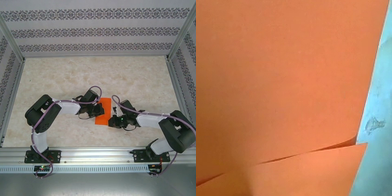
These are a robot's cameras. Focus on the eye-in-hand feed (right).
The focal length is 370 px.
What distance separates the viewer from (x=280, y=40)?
3.34 inches

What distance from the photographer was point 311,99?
100 mm

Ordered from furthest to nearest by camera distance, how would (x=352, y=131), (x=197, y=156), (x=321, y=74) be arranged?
(x=352, y=131) → (x=321, y=74) → (x=197, y=156)

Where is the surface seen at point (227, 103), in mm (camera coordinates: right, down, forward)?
(-15, 1, 80)

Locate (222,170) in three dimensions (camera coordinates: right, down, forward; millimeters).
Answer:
(-17, 17, 85)

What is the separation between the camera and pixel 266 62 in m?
0.084

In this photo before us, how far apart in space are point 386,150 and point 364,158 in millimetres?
16

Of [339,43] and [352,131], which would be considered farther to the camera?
[352,131]

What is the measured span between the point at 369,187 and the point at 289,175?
2.09 inches

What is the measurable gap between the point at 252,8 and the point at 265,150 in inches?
1.44

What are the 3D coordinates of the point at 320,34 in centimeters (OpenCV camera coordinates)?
(0.7, -1.6, 9.5)

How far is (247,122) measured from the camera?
0.086 m

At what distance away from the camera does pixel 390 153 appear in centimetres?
15.2

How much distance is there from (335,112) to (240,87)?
0.039 metres

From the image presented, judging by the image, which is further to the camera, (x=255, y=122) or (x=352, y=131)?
(x=352, y=131)

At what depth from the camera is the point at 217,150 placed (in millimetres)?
82

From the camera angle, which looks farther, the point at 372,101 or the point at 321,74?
the point at 372,101

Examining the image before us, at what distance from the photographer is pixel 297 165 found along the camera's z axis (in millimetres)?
106

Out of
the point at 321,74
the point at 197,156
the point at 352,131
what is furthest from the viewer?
the point at 352,131

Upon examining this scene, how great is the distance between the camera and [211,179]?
0.084 m

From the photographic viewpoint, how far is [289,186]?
0.348 feet

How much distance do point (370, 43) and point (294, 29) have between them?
0.112 feet
